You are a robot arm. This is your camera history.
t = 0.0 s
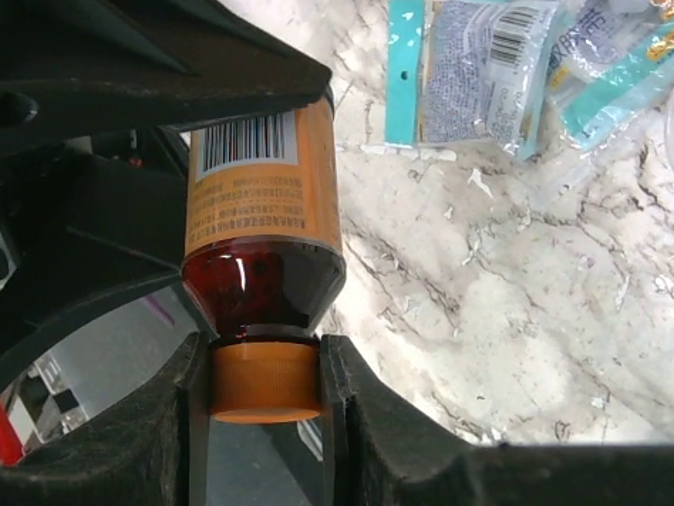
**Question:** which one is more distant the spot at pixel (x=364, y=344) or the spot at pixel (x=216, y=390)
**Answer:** the spot at pixel (x=364, y=344)

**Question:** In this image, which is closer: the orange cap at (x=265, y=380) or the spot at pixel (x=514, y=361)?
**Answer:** the orange cap at (x=265, y=380)

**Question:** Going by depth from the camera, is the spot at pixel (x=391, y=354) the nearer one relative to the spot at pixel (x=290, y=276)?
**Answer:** no

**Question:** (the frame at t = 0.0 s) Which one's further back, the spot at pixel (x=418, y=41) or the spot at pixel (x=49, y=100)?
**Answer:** the spot at pixel (x=418, y=41)

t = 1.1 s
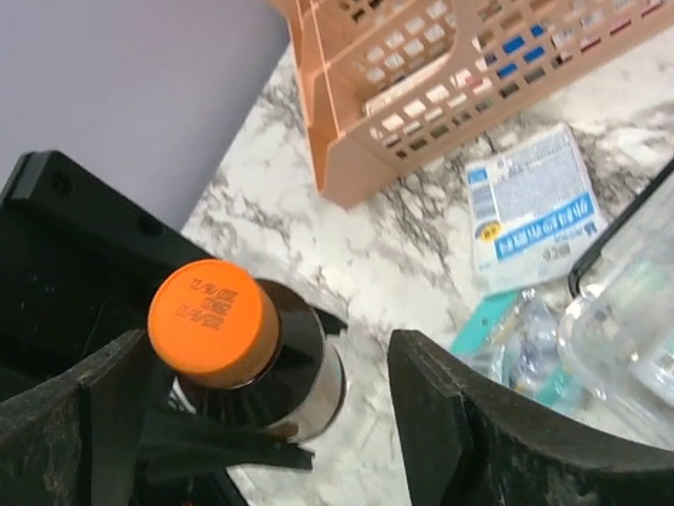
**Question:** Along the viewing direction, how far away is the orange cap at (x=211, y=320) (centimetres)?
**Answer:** 12.3 centimeters

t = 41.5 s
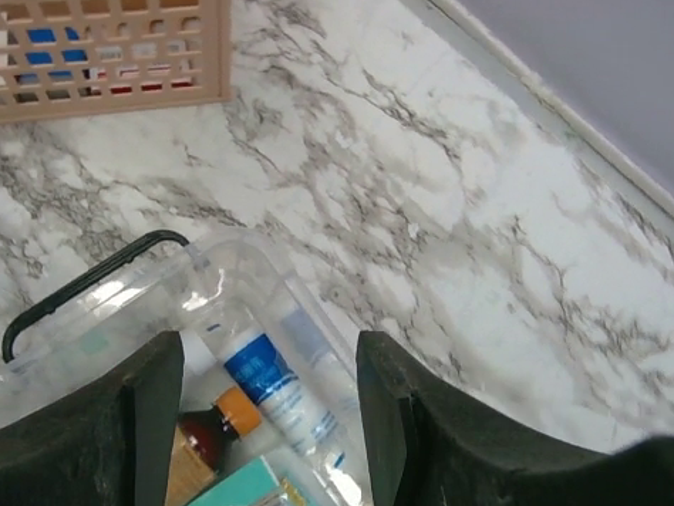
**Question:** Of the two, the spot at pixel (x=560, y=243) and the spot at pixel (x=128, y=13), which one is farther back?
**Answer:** the spot at pixel (x=560, y=243)

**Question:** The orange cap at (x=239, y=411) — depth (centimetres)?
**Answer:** 32.4 centimeters

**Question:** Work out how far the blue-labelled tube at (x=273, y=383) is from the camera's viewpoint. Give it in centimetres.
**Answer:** 33.1 centimeters

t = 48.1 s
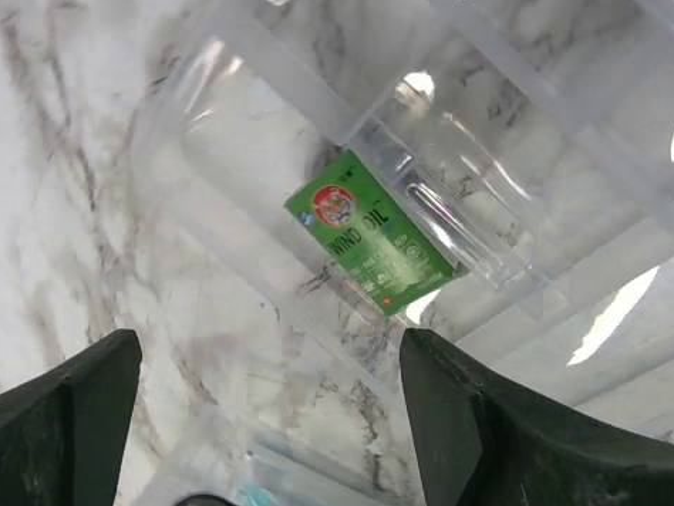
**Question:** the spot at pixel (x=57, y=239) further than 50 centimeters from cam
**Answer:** no

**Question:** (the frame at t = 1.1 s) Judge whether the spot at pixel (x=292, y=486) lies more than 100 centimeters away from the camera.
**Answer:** no

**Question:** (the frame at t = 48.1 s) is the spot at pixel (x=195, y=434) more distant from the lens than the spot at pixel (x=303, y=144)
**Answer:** yes

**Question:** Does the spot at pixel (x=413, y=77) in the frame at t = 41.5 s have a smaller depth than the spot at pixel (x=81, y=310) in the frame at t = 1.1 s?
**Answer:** no

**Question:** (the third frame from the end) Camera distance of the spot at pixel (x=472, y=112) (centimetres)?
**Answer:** 46.1 centimeters

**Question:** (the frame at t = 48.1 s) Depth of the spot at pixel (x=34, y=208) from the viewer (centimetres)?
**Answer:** 27.1 centimeters

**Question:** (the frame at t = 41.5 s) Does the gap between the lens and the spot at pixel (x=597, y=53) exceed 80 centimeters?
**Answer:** no

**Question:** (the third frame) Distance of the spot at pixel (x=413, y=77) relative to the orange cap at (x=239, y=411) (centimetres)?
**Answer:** 28.9 centimeters

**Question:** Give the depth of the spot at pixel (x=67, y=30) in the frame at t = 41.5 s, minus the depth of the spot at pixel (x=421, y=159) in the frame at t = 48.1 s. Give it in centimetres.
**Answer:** 11.8 centimeters

